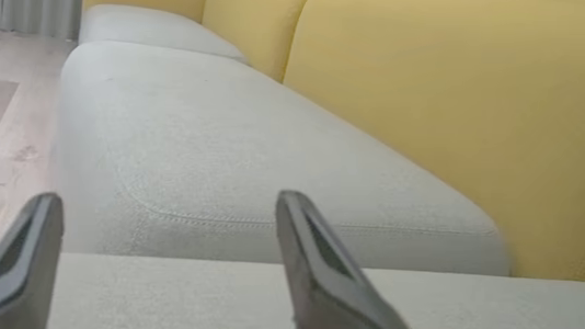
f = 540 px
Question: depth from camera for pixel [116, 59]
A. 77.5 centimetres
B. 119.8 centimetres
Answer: B. 119.8 centimetres

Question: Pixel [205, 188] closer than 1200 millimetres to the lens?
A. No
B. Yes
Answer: B. Yes

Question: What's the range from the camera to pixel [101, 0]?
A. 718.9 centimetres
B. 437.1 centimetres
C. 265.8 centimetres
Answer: C. 265.8 centimetres

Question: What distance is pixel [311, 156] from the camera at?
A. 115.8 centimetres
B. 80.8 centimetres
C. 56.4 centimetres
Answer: B. 80.8 centimetres

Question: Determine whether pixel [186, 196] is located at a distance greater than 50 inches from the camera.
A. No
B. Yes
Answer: A. No

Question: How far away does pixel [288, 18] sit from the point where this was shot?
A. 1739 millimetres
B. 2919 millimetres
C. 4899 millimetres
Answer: A. 1739 millimetres

